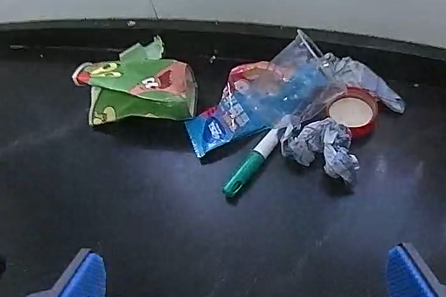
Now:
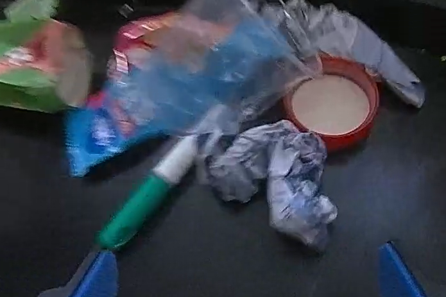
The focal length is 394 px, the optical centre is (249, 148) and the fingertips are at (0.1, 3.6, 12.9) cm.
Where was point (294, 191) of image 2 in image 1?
[337, 151]
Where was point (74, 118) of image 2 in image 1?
[191, 124]
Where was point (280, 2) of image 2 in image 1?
[320, 55]
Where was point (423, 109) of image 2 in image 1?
[404, 114]
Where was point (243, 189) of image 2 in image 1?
[307, 157]
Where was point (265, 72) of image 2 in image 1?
[316, 94]
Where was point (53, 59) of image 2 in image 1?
[177, 86]
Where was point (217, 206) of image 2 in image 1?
[289, 170]
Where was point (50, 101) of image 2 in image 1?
[181, 111]
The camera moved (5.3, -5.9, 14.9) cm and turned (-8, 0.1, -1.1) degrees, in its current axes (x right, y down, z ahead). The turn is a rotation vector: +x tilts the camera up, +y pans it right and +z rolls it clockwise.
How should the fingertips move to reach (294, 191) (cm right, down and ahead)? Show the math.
In image 1: (337, 151)
Lens distortion: small
Corrected for the turn = (337, 151) rotated by (8, -0.1, 1.1) degrees = (337, 97)
Parallax in y = 97 - 191 = -94 px
Pixels from centre = 97 - 148 = -51 px
Depth = (focal length * move down - pixels from centre * move ahead) / parallax = (394 * (-5.9) - (-51) * 14.9) / (-94) = (-2324.6 - (-759.9)) / (-94) = -1564.7 / (-94) = 16.6 cm
Right of the camera = (x - centre x) * depth / focal length = (294 - 249) * 16.6 / 394 = 1.9 cm
Down from the camera = (y - centre y) * depth / focal length = (191 - 148) * 16.6 / 394 = 1.8 cm
From the fingertips = (right, down, depth) - fingertips = (1.9, 1.8, 16.6) - (0.1, 3.6, 12.9) = (1.8, -1.8, 3.7) cm
If I closed now, would that point be between the fingertips? no
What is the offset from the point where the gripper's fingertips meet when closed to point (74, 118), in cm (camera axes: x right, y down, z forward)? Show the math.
In image 1: (191, 124)
Lens distortion: too large to triangulate
Depth by eye: about 22.9 cm
Right of the camera: about -11.0 cm
Down from the camera: about -1.9 cm
From the fingertips = (right, down, depth) - fingertips = (-11.0, -1.9, 22.9) - (0.1, 3.6, 12.9) = (-11.1, -5.5, 10.0) cm
If I closed now, would that point be between the fingertips? no
